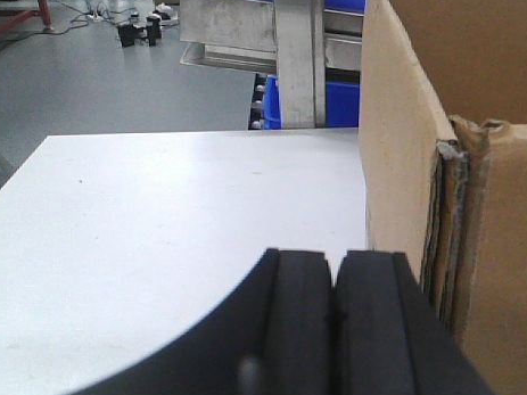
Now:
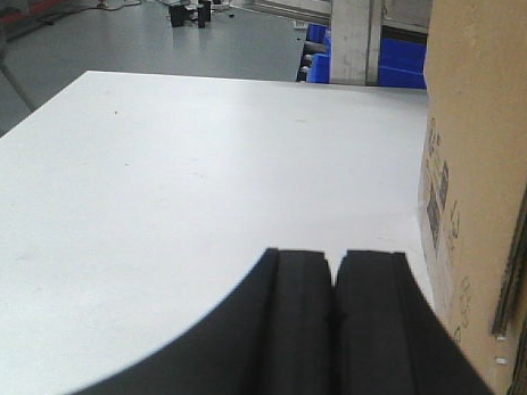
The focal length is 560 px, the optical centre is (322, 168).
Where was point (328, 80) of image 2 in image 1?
[280, 124]
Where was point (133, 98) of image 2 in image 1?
[96, 163]
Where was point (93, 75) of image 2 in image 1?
[54, 140]
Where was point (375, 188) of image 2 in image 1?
[328, 239]
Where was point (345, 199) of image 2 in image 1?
hidden
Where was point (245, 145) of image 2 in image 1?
[207, 204]
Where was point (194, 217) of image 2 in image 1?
[165, 288]
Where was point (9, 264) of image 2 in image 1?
[0, 355]
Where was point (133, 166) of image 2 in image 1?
[104, 239]
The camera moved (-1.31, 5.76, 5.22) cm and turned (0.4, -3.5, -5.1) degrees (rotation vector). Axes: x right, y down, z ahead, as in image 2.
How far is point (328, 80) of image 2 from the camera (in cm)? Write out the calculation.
Match in image 1: (280, 124)
Lens distortion: small
Corrected for the turn = (280, 124) rotated by (-0.4, 3.5, 5.1) degrees = (318, 126)
Parallax in y = 126 - 80 = 46 px
Pixels from centre = 126 - 168 = -42 px
Depth = (focal length × move down - pixels from centre × move ahead) / parallax = (560 × 5.76 - (-42) × 5.22) / 46 = (3225.6 - (-219.24)) / 46 = 3444.84 / 46 = 74.9 cm
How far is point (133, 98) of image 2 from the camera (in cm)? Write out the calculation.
Match in image 1: (96, 163)
Lens distortion: small
Corrected for the turn = (96, 163) rotated by (-0.4, 3.5, 5.1) degrees = (136, 149)
Parallax in y = 149 - 98 = 51 px
Pixels from centre = 149 - 168 = -19 px
Depth = (focal length × move down - pixels from centre × move ahead) / parallax = (560 × 5.76 - (-19) × 5.22) / 51 = (3225.6 - (-99.18)) / 51 = 3324.78 / 51 = 65.2 cm
